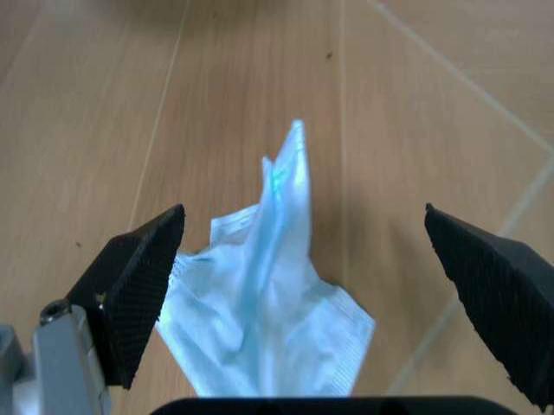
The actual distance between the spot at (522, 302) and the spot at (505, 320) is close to 0.8 centimeters.
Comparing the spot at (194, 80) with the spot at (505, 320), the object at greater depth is the spot at (194, 80).
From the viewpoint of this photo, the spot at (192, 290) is 15.7 centimeters away.
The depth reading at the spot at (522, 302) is 7.2 centimeters.
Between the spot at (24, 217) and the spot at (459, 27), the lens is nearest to the spot at (24, 217).
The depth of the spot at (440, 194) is 17.9 centimeters.
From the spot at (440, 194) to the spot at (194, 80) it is 19.2 centimeters.
